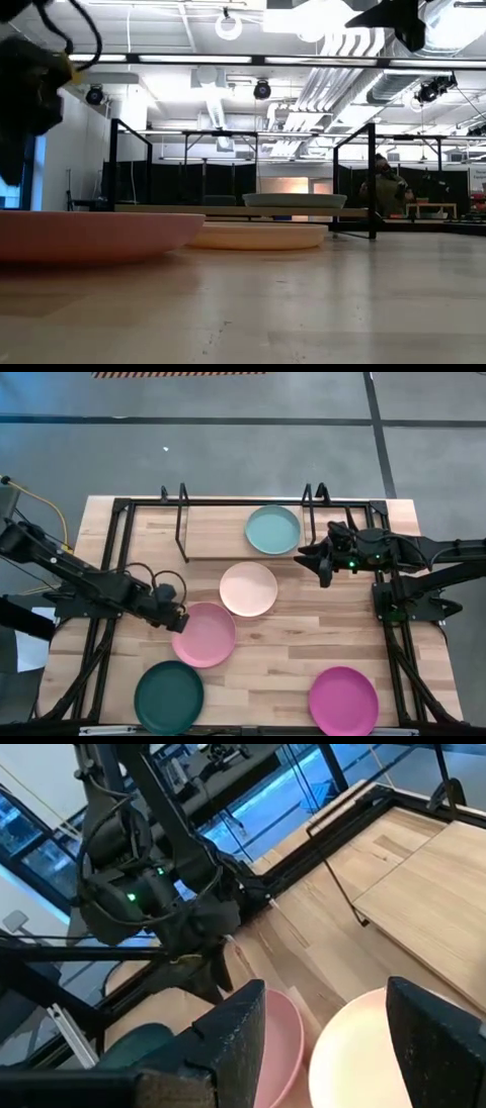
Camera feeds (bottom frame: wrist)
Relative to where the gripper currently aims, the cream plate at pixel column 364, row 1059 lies 7 centimeters to the right and 22 centimeters down.
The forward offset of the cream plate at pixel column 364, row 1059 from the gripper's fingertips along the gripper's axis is 24 centimeters.
